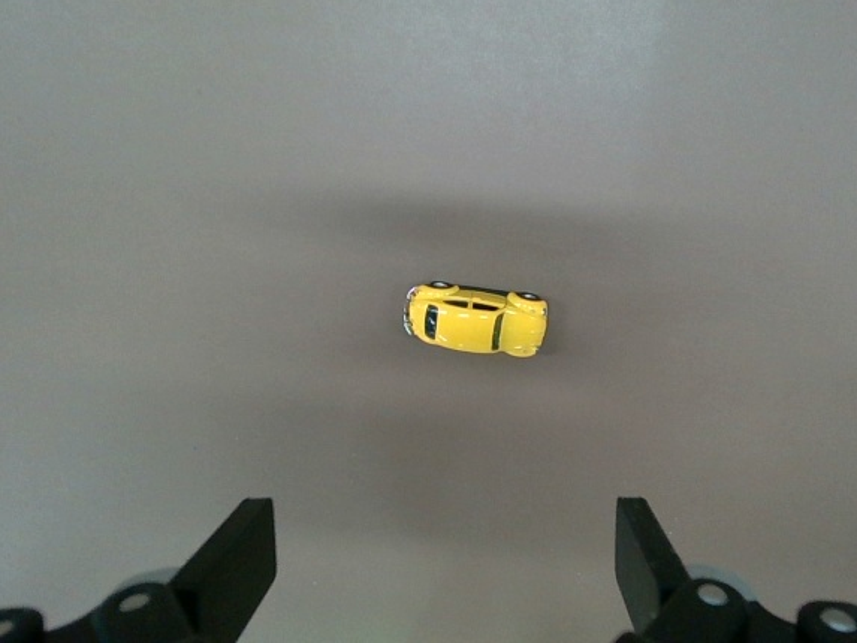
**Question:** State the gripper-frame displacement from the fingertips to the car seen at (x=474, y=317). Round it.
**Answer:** Move 0.00 meters right, 0.02 meters up and 0.26 meters forward.

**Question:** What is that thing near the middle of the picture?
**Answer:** A yellow toy car

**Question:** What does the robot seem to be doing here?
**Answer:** It seems to be getting ready to pick something up, with its gripper open.

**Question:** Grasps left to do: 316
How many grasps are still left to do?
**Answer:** There are 316 grasps left to do.

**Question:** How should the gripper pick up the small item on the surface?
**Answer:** Gently, by its two long sides

